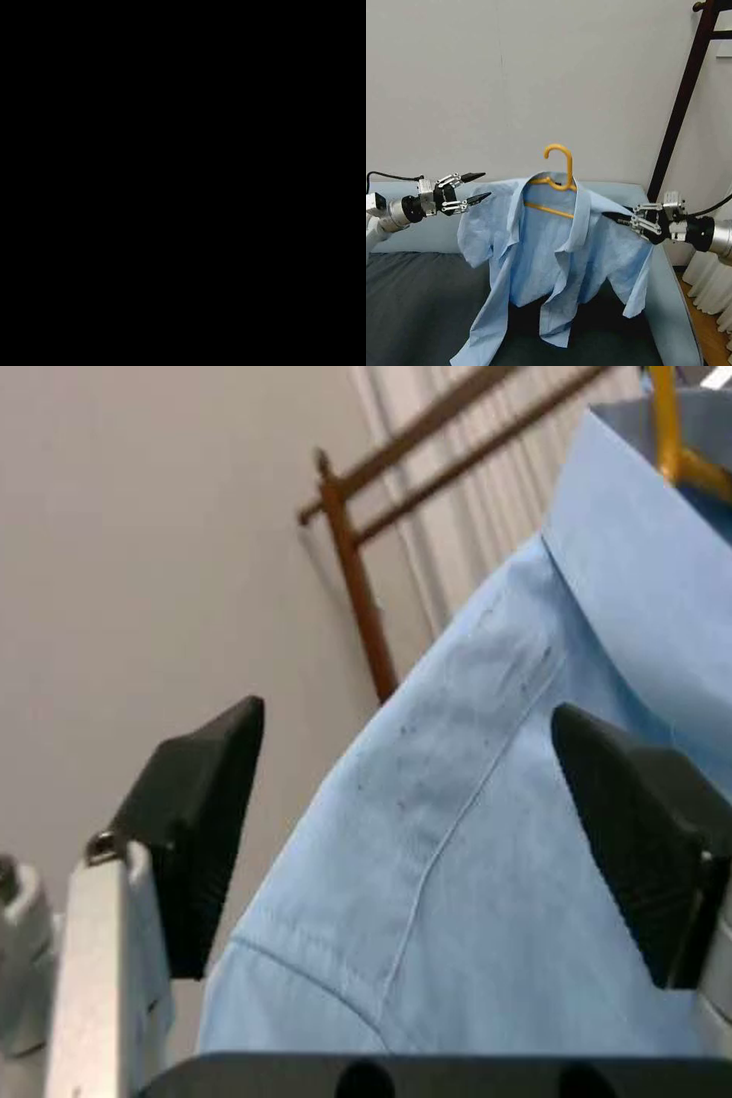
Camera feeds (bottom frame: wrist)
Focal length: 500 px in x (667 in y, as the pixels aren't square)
In terms of distance to the camera, between point (x=23, y=752) and point (x=341, y=542) the larger belongs to point (x=341, y=542).
The camera is separated from point (x=393, y=675) by 40 inches.
Along the camera's viewing axis, point (x=52, y=763) is 19 inches out.
Point (x=112, y=802) sits 21 inches from the camera.
Between point (x=393, y=661) and point (x=23, y=791), the nearer to the camera turns out to be point (x=23, y=791).
The distance separating point (x=112, y=802) and point (x=23, y=791) is roughly 3 inches.
Measured point to point, point (x=23, y=752) and point (x=341, y=542) are 26 inches apart.
